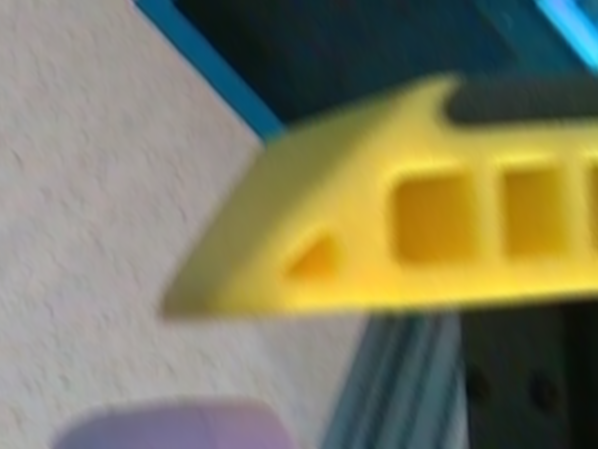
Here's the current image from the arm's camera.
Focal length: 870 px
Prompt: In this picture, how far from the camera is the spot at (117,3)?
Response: 613 mm

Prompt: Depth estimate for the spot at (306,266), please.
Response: 98 mm

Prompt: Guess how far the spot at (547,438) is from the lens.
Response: 151 mm

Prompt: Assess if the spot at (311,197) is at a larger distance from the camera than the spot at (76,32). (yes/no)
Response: No

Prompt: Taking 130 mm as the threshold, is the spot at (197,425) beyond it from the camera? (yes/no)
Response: No

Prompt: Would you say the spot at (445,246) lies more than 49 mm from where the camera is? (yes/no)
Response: Yes

